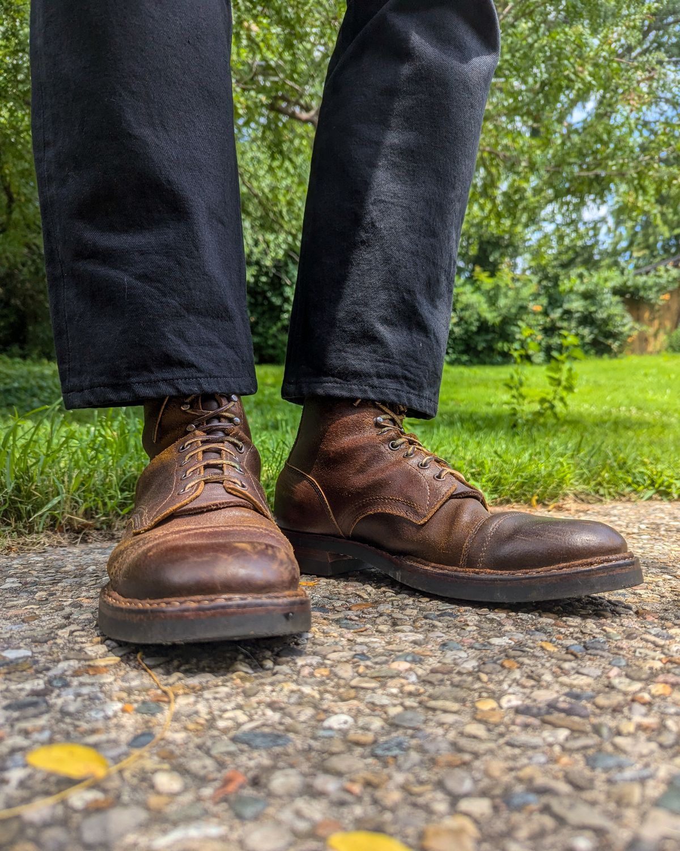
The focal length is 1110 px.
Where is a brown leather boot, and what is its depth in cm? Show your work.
Location: (428, 518)
Endpoints: (285, 467), (632, 585)
Size in pixels = √((632 - 285)² + (585 - 467)²) = 367 px
True size ≈ 24.0 cm
Depth = focal length × true size / size in pixels = 1110 × 24.0 / 367 = 72.6 cm
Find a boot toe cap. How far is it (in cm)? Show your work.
Location: (201, 564)
Endpoints: (109, 566), (297, 564)
Size in pixels = √((297 - 109)² + (566 - 564)²) = 188 px
True size ≈ 10.2 cm
Depth = focal length × true size / size in pixels = 1110 × 10.2 / 188 = 60.2 cm
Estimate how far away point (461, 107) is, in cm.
75.8
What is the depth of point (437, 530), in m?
0.707
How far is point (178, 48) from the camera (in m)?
0.667
